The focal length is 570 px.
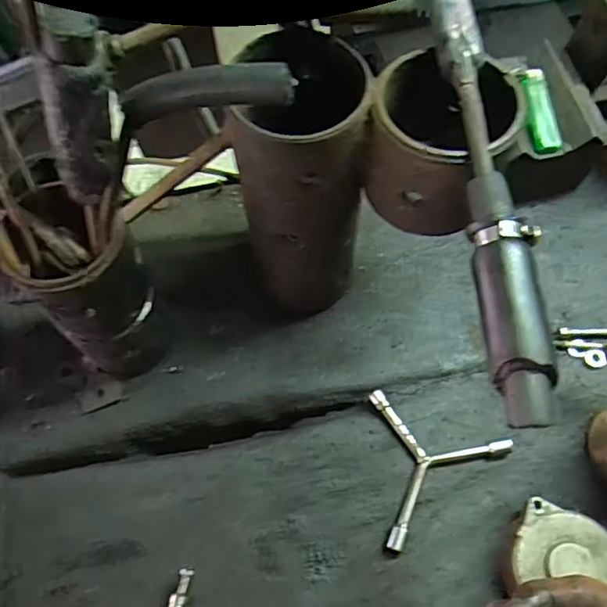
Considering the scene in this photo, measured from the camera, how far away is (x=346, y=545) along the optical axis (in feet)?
1.494

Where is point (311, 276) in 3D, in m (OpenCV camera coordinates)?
(0.007, -0.022, 0.457)

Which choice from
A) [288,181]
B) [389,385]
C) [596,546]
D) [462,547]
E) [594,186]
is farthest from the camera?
[594,186]

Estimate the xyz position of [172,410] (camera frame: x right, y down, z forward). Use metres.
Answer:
(-0.115, 0.094, 0.500)

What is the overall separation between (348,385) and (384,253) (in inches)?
5.35

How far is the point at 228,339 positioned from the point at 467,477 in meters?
0.239

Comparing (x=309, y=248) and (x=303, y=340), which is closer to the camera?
(x=309, y=248)

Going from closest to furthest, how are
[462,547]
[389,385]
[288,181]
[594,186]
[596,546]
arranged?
[288,181] → [596,546] → [462,547] → [389,385] → [594,186]

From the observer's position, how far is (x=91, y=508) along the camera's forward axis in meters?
0.461

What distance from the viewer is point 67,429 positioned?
0.485m

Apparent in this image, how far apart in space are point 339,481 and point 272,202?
241mm

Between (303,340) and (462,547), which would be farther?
(303,340)

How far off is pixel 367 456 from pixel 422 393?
73 millimetres

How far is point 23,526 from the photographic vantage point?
45.1 cm

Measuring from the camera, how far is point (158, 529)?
17.91 inches

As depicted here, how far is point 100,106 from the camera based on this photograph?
26.1 centimetres

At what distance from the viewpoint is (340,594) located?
17.29 inches

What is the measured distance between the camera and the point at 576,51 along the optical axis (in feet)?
1.730

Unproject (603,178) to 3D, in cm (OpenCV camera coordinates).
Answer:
(30.5, -12.7, 57.8)

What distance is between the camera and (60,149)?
0.894 ft

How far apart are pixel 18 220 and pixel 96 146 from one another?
0.378ft

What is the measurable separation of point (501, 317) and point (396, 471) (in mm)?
246

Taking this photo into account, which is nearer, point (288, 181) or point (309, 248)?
point (288, 181)
